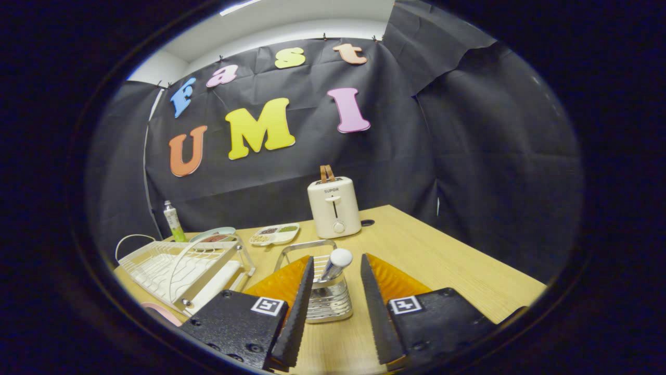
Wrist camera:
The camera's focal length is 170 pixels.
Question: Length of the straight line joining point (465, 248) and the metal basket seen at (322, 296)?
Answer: around 0.279 m

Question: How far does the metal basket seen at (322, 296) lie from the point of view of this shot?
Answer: around 0.141 m

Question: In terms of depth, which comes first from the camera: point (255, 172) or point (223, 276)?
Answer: point (223, 276)

